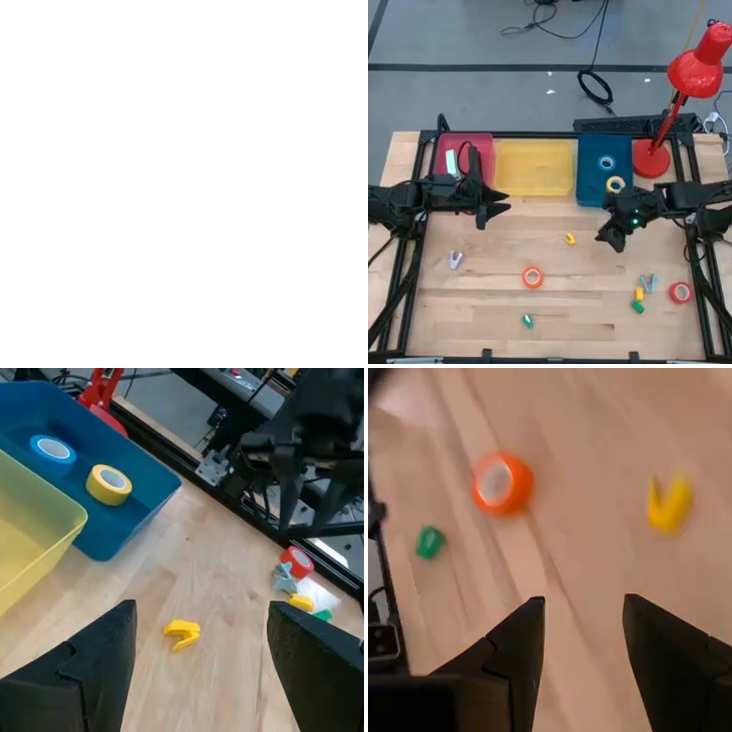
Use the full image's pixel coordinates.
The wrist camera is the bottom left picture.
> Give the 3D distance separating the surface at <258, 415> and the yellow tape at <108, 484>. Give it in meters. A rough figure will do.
0.55 meters
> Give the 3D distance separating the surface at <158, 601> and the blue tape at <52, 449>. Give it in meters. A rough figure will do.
0.25 meters
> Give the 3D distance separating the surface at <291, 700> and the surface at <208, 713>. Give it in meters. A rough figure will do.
0.25 meters
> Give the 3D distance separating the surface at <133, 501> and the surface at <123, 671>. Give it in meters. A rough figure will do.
0.43 meters
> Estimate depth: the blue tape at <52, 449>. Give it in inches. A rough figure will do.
I'd estimate 17 inches.
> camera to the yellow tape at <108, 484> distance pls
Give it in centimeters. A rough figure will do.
Looks like 44 centimeters.
